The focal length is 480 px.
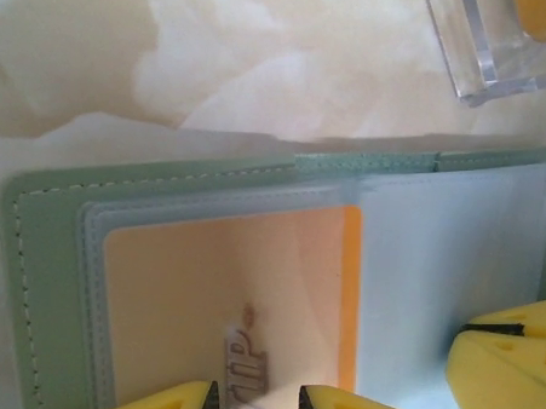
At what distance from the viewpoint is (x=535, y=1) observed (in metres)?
0.126

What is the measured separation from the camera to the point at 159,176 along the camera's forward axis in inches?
3.73

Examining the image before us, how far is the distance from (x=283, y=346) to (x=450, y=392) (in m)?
0.064

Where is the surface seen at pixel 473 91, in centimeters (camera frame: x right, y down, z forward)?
(5.6, -3.1, 13.5)

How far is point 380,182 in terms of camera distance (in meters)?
0.119

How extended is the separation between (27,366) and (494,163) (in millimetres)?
130

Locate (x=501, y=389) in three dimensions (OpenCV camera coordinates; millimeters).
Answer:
(53, 43, 109)

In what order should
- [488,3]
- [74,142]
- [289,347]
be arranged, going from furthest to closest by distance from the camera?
[488,3] > [289,347] > [74,142]

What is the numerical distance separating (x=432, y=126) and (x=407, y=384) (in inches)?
2.80

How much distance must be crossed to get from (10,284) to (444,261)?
107 mm

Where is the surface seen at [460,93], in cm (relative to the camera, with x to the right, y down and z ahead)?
(5.1, -3.0, 13.3)

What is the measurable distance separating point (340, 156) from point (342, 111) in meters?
0.011

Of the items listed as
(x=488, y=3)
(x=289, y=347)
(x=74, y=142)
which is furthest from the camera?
(x=488, y=3)

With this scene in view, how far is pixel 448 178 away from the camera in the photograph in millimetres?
129

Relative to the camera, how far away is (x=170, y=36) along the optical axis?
9.3 centimetres

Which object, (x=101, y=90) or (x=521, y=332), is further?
(x=521, y=332)

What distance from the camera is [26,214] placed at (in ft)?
0.278

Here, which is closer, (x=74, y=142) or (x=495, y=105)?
(x=74, y=142)

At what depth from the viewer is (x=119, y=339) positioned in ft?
0.304

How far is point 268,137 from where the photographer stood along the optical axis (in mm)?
107

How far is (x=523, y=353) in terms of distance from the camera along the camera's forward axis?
112 mm

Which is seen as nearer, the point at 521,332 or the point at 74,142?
the point at 74,142
